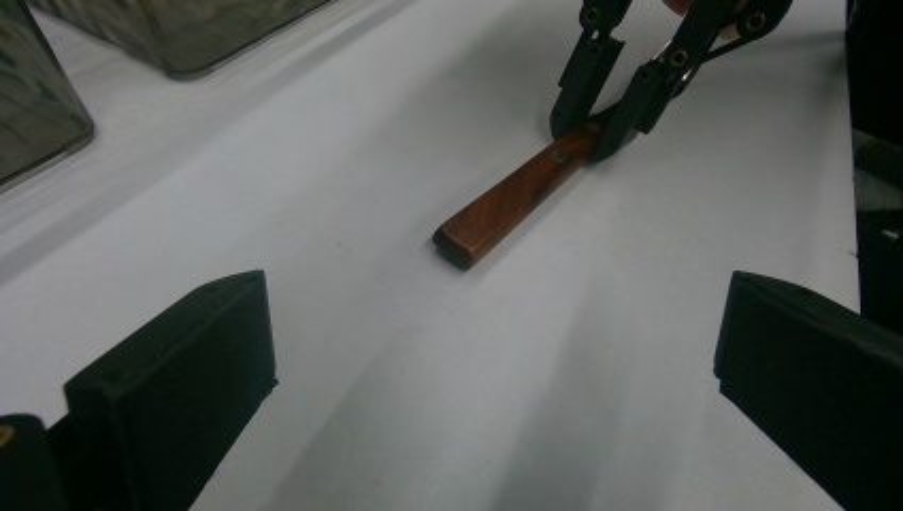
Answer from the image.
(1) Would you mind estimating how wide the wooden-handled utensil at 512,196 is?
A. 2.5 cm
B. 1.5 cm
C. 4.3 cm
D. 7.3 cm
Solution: B
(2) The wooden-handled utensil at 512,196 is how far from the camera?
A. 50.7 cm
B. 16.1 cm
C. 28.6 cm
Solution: B
